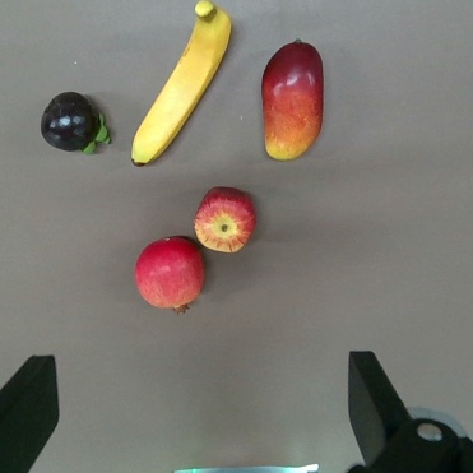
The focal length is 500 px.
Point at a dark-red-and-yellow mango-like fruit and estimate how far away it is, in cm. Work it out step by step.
Pixel: (293, 70)
Edge pixels: (292, 42), (292, 158)
Size in the image = 158 - 42 = 116 px
True size ≈ 11.7 cm
Distance = focal length × true size / size in the image = 500 × 11.7 / 116 = 50.4 cm
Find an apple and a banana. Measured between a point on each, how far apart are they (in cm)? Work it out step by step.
Apple: pixel (226, 213), depth ≈ 51.6 cm
Banana: pixel (205, 47), depth ≈ 49.6 cm
Offset in the image plane ≈ 16.9 cm
Depth offset = 51.6 - 49.6 = 2.0 cm
Distance = √(offset in the image plane² + depth offset²) = √(16.9² + 2.0²) = 17.0 cm
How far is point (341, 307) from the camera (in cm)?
60.2
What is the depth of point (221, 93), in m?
0.546
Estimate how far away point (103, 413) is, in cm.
65.7
